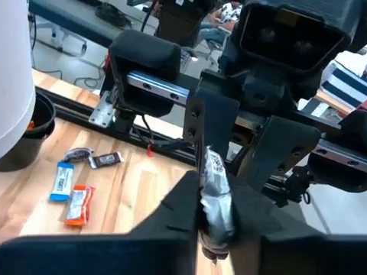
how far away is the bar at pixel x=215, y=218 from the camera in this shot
85 millimetres.
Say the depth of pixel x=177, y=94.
162 millimetres.
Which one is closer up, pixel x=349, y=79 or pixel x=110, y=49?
Pixel x=110, y=49.
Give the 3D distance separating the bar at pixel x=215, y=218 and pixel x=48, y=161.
530 millimetres.
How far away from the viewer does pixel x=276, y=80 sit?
141 millimetres.
